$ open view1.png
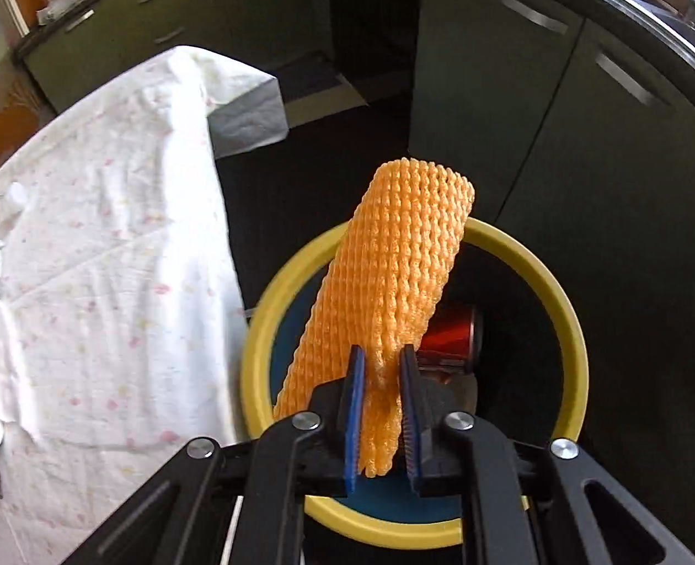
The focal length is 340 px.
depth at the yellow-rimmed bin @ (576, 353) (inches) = 7.5
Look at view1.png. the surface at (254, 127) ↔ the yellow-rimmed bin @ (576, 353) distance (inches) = 19.1
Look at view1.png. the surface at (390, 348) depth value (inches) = 4.8
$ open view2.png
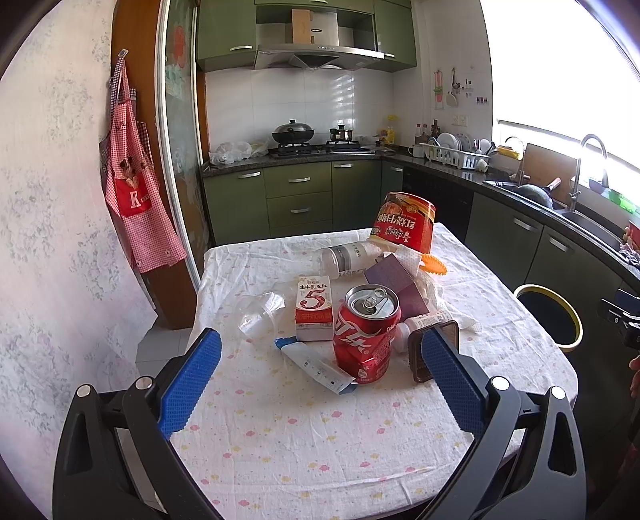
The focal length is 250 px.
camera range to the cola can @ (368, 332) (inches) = 8.9
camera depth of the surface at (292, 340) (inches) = 13.0
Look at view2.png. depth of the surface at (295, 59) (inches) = 54.1
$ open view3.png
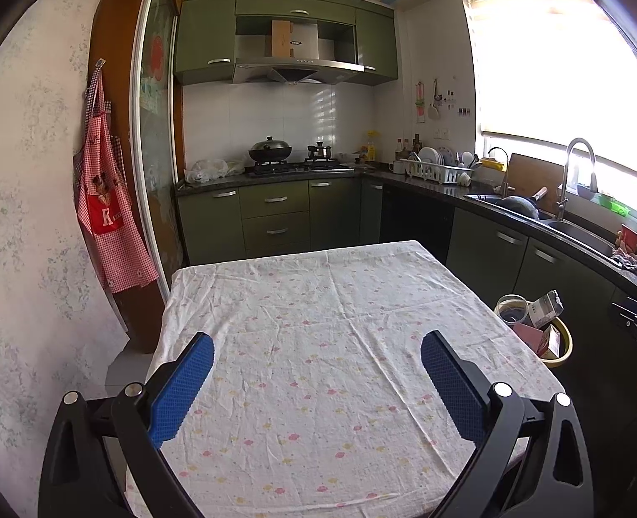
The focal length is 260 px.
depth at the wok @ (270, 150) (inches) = 64.6
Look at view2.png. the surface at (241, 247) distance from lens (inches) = 21.6
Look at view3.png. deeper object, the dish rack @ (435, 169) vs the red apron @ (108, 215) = dish rack
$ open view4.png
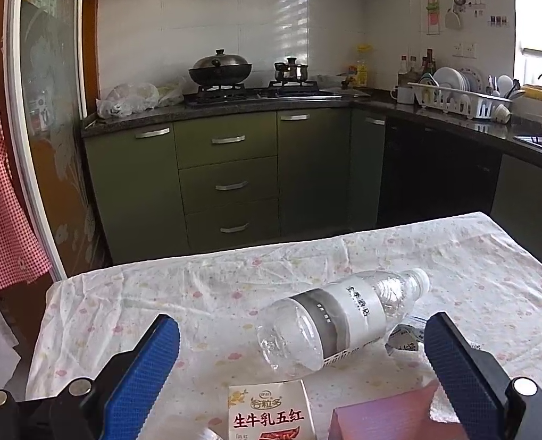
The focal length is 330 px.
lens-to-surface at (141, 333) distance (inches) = 11.3
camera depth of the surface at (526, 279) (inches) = 12.7
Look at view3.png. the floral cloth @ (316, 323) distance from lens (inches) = 16.1
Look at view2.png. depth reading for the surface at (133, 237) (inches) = 32.6
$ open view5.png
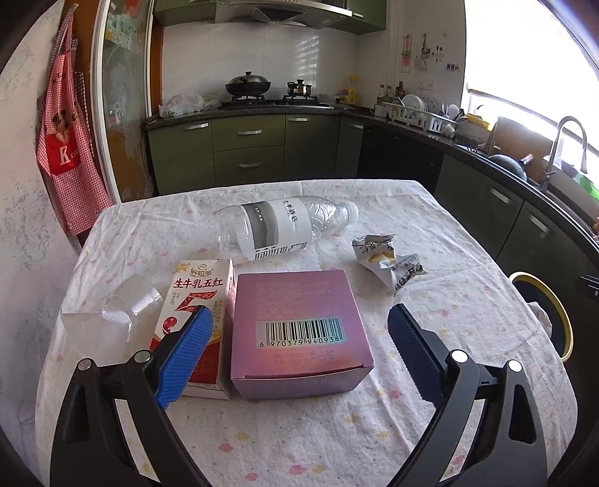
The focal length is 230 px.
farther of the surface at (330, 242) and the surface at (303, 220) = surface at (330, 242)
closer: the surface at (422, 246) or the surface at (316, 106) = surface at (422, 246)
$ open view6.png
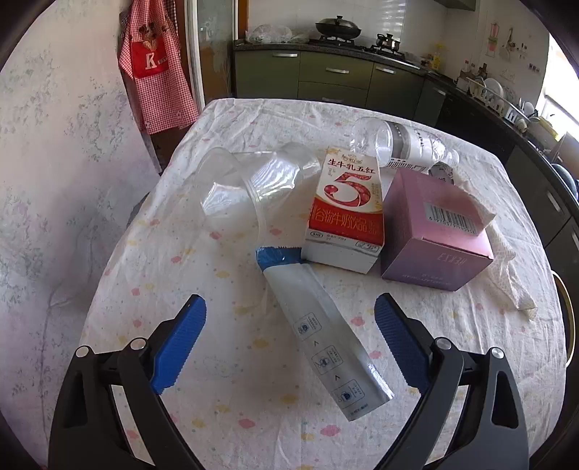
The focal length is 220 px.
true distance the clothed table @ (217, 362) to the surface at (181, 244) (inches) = 3.9
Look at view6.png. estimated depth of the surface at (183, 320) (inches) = 3.3
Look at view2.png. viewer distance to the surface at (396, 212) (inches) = 17.2
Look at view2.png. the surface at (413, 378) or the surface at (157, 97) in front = surface at (413, 378)
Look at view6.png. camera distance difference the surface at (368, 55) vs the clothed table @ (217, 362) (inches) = 33.2
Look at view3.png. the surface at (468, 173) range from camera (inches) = 54.1
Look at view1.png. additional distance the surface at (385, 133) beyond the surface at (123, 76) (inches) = 34.1
